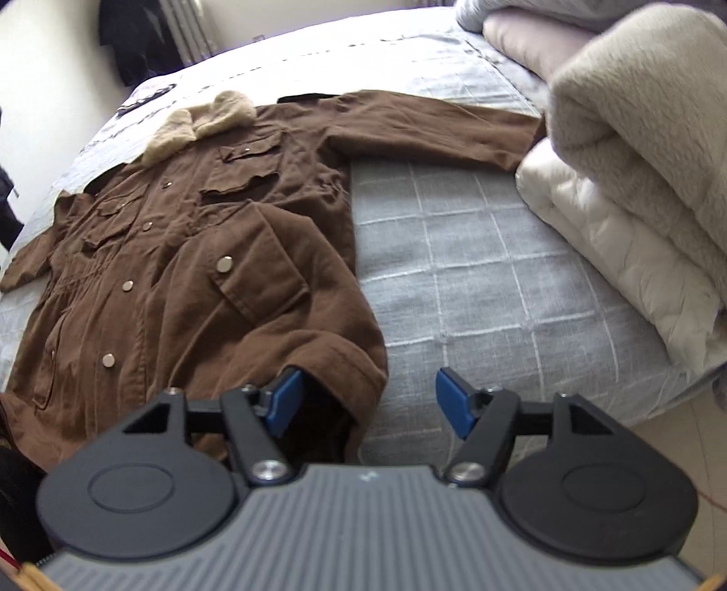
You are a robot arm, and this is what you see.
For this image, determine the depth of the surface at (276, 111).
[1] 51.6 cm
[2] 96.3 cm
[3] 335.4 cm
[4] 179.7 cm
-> 1
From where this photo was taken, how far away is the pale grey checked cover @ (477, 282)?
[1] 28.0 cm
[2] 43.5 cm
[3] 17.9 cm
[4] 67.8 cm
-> 1
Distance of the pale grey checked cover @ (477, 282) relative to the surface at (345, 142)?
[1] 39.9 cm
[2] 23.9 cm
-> 2
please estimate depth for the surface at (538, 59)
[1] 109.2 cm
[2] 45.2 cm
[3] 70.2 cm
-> 2
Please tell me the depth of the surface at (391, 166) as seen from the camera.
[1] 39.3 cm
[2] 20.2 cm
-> 1
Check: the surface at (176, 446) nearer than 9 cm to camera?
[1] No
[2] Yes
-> 2
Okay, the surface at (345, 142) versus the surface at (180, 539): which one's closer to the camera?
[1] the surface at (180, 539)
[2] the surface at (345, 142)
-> 1
